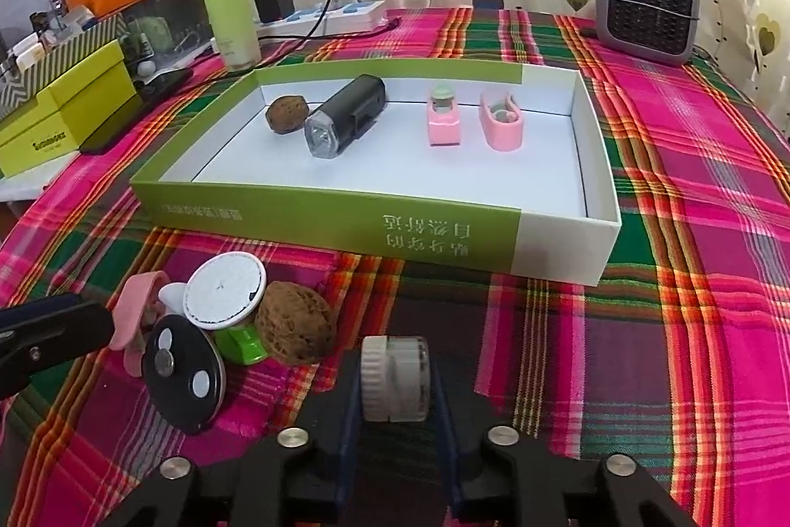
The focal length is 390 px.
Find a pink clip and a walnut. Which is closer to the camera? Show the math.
Pink clip: at (134, 303), depth ≈ 14.3 cm
Walnut: at (294, 323), depth ≈ 12.1 cm
Compare the depths: 12.1 < 14.3
Closer: walnut
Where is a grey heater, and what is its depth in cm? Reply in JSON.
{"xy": [646, 3], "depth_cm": 26.4}
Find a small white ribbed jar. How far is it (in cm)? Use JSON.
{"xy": [395, 366], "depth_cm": 11.0}
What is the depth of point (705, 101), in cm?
24.8
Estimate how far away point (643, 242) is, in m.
0.155
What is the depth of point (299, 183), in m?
0.213
